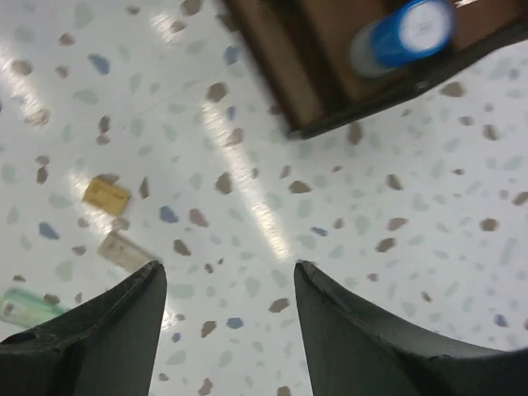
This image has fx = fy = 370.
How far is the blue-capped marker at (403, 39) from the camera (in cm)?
18.1
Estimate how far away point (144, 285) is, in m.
0.115
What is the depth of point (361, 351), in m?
0.075
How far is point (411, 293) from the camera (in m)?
0.377
